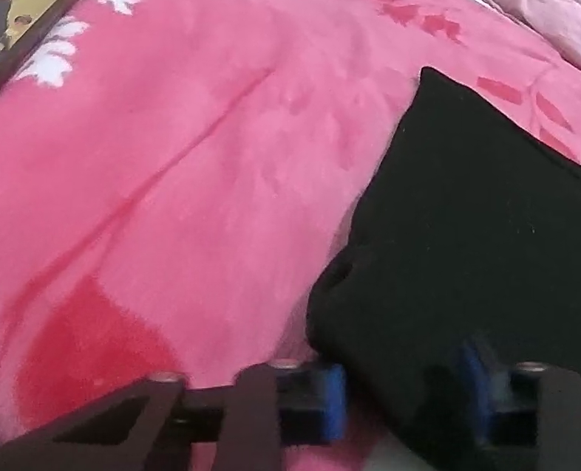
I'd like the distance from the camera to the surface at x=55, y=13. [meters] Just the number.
0.214
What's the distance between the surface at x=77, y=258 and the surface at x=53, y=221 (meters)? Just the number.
0.014
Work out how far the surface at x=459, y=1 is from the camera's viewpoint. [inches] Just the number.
23.5
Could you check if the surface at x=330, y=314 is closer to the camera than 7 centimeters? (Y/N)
N
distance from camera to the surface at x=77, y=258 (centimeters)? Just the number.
14.7
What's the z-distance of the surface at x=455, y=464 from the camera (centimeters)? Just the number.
13.5
